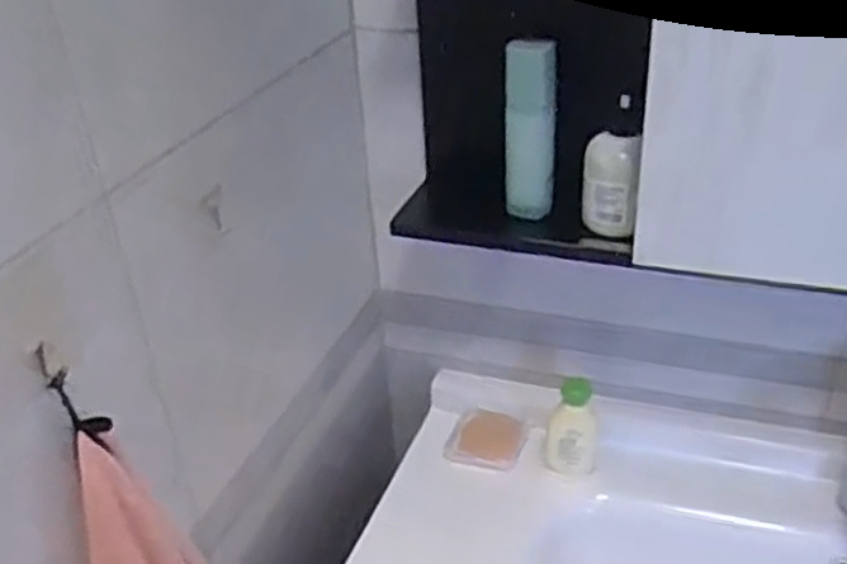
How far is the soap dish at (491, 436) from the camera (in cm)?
105.4
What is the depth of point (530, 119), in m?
0.824
